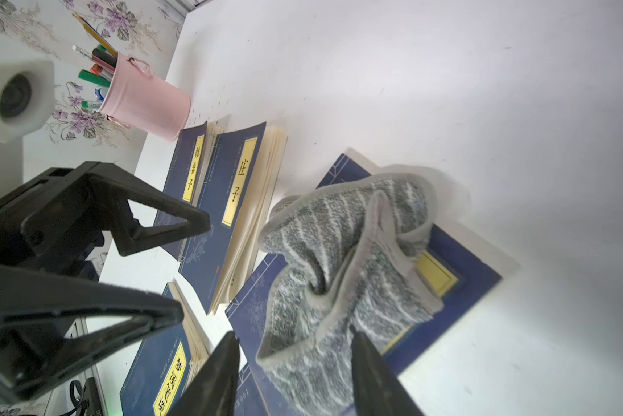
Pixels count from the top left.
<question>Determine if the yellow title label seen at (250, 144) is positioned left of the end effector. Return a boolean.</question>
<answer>True</answer>
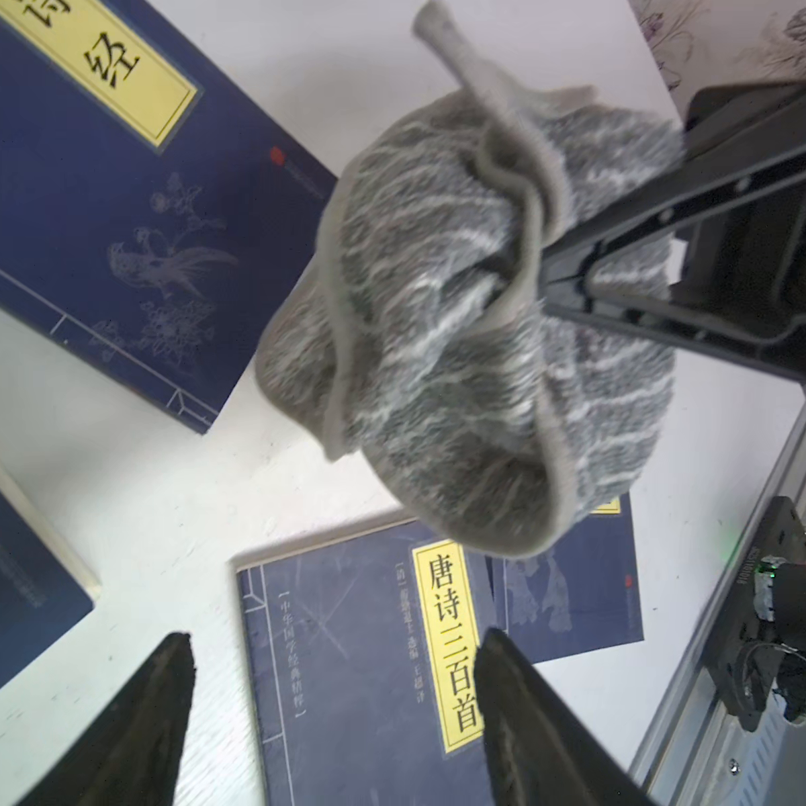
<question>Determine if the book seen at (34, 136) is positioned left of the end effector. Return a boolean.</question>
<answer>True</answer>
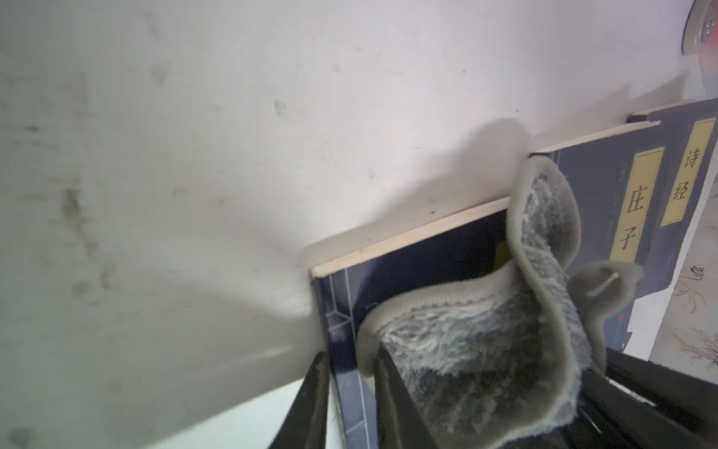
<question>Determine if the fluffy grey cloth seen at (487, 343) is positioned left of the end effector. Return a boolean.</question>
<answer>False</answer>
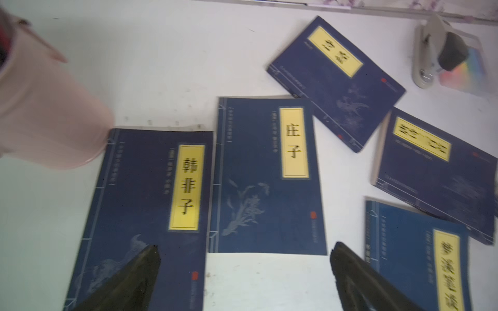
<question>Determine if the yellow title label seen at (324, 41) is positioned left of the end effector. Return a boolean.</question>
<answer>False</answer>
